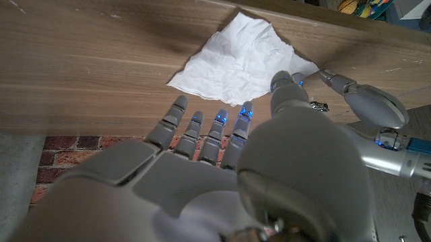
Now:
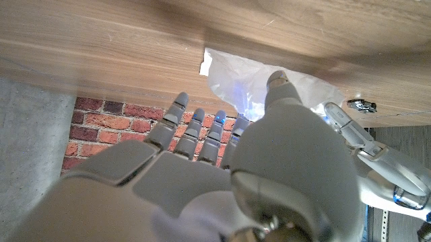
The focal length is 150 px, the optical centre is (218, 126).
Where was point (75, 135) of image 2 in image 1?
[44, 178]
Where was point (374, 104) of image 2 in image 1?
[325, 104]
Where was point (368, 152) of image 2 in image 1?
hidden
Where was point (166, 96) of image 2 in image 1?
[145, 122]
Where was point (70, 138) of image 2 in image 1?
[37, 182]
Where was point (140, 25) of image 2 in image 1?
[117, 57]
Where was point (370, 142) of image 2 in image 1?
hidden
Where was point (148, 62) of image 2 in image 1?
[125, 90]
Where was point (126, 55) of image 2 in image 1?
[104, 85]
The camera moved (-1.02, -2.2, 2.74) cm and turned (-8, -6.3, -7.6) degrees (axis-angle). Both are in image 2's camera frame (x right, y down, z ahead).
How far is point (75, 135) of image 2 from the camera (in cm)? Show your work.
Same point in image 1: (44, 178)
Lens distortion: small
Corrected for the turn = (44, 178) rotated by (8, 6.3, 7.6) degrees = (79, 132)
Disparity in x = 79 - 75 = 4 px, too small to triangulate
Depth by eye ~ 71.0 cm
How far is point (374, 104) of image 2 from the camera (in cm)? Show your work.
Same point in image 1: (325, 104)
Lens distortion: small
Corrected for the turn = (325, 104) rotated by (8, 6.3, 7.6) degrees = (359, 96)
Disparity in x = 359 - 374 = -15 px
Pixels from centre = 359 - 218 = 141 px
Depth = (focal length * move right - pixels from centre * move ahead) / disparity = (150 * (-1.02) - 141 * 2.74) / (-15) = (-153 - 386.34) / (-15) = -539.34 / (-15) = 36.0 cm
